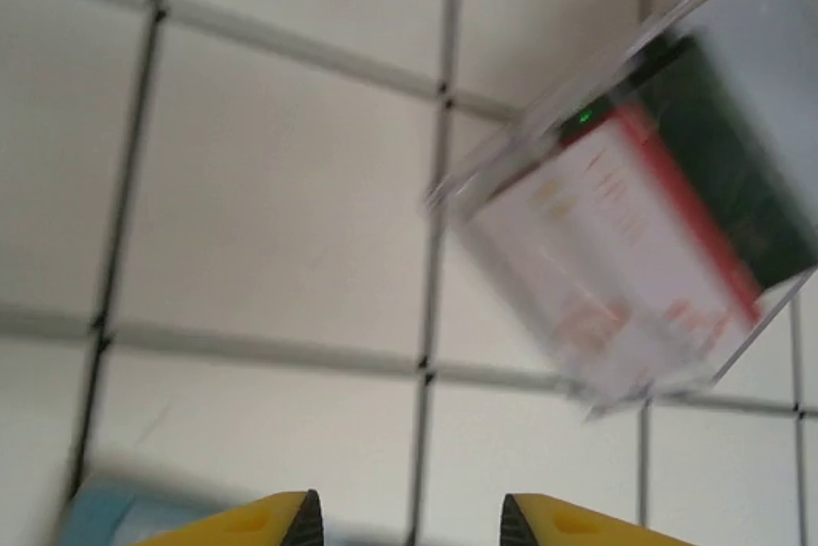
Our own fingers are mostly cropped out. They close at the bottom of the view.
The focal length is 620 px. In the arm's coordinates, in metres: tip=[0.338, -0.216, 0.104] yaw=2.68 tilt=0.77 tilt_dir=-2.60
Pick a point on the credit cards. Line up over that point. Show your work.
Credit cards: pixel (639, 217)
Spot straight below the gripper: (257, 464)
Error right in the picture ≈ 0.106 m
Error up in the picture ≈ 0.076 m
Picture right, in the arm's axes = (cos(yaw), sin(yaw)) = (cos(2.68), sin(2.68)) = (-0.895, 0.445)
Picture up, in the arm's axes = (-sin(yaw), cos(yaw)) = (-0.445, -0.895)
Move = error right × picture right + error up × picture up = 0.106 × (-0.895, 0.445) + 0.076 × (-0.445, -0.895) = (-0.129, -0.021) m
New position = tip + move = (0.338, -0.216) + (-0.129, -0.021) = (0.209, -0.237) m
Length of the move = √((-0.129)² + (-0.021)²) = 0.131 m
Lined up already (within 0.02 m)? 0.131 ≥ 0.02, so no
